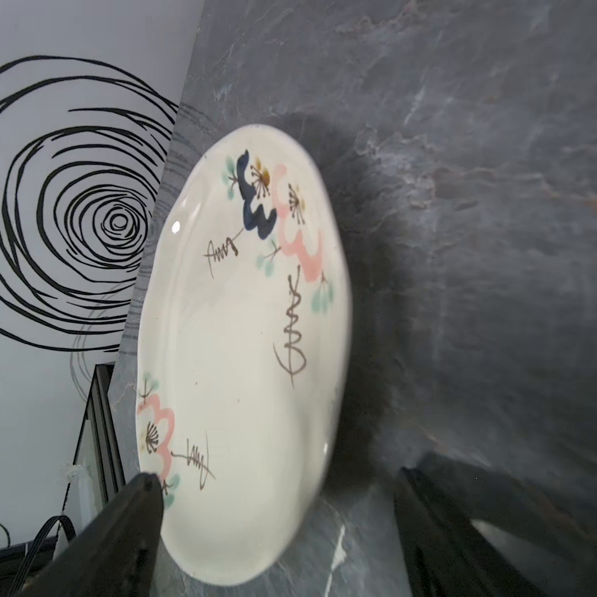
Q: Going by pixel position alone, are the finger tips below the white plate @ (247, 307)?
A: Yes.
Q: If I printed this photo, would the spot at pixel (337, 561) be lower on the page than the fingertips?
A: Yes.
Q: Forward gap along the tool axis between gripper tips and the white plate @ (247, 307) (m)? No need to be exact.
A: 0.08 m forward.
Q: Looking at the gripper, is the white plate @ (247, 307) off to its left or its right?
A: Should be left.
